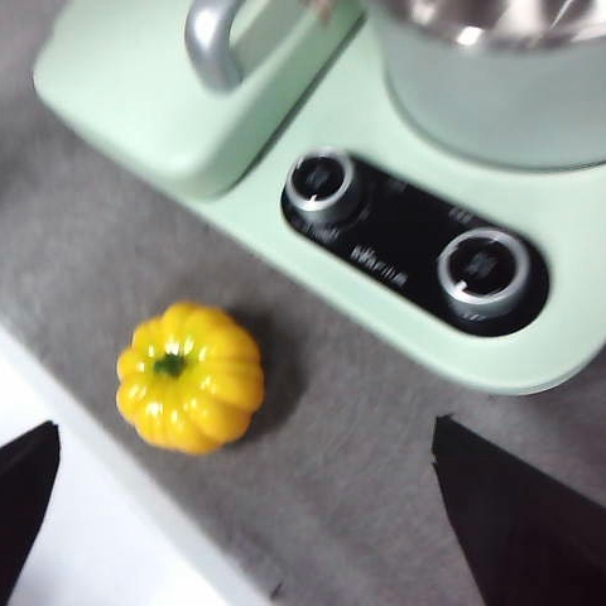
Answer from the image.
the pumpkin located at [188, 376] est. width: 79 mm.
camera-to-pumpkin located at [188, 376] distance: 293 mm.
